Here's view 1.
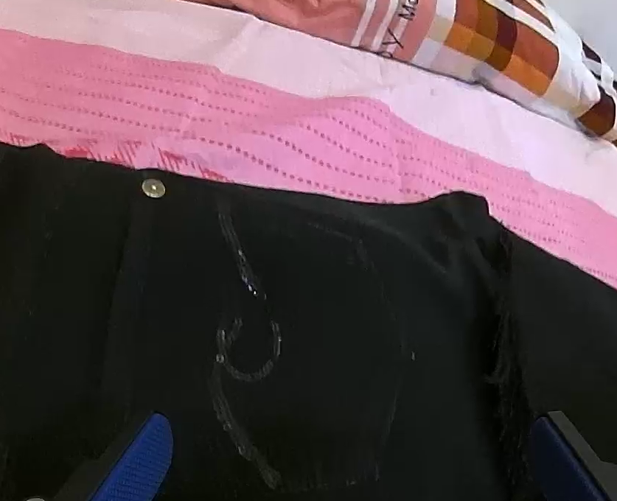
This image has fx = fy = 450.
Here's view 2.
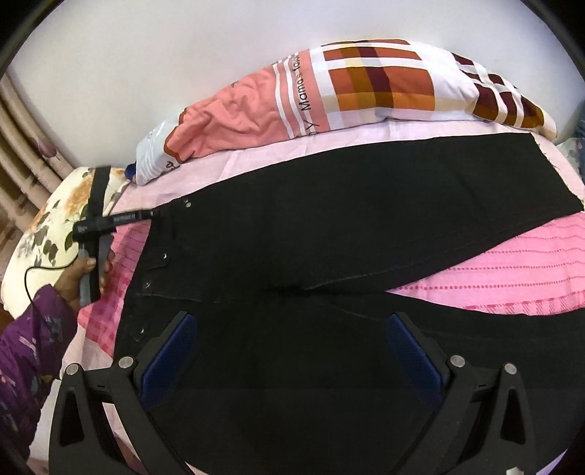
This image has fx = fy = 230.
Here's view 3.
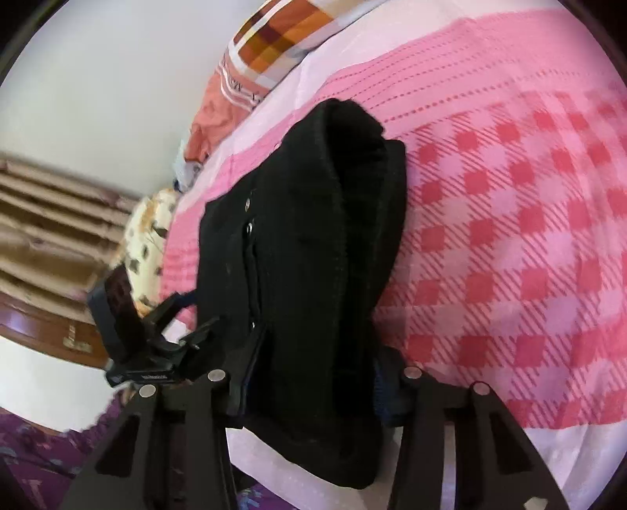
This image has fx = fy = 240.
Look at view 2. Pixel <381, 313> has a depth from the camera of 18cm.
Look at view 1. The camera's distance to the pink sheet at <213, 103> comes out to 31cm.
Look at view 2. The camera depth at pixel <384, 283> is 19cm.
